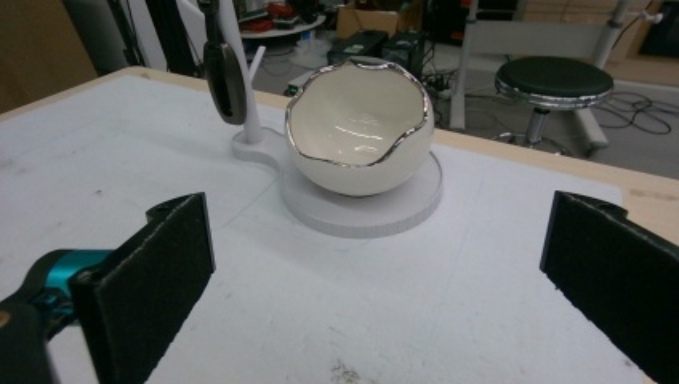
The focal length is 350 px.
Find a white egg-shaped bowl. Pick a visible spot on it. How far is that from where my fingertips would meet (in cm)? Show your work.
Where the fingertips would meet: pixel (366, 211), depth ≈ 11.2 cm
White egg-shaped bowl: pixel (359, 120), depth ≈ 36.6 cm
Ahead = object depth - fingertip depth = 36.6 - 11.2 = 25.4 cm
Right of the fingertips ≈ 1.3 cm
Down from the fingertips ≈ -8.1 cm
Distance = √(ahead² + right² + down²) = √(25.4² + 1.3² + (-8.1)²) = 26.7 cm
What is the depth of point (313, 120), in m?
0.346
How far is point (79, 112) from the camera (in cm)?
53.9
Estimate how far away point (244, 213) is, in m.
0.339
